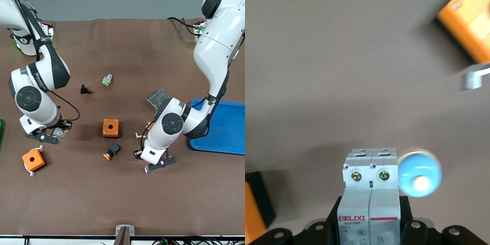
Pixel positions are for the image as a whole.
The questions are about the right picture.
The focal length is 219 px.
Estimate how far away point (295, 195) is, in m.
0.305
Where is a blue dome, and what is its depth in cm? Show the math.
Pixel: (419, 173)
Edges: (419, 149), (420, 196)
Apparent size = √((420 - 419)² + (196 - 149)²) = 47 px
True size ≈ 6.1 cm
Depth = focal length · true size / apparent size = 219 · 6.1 / 47 = 28.4 cm
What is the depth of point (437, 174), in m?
0.279
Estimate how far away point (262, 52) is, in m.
0.262
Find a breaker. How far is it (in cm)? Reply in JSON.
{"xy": [370, 201], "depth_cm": 13.0}
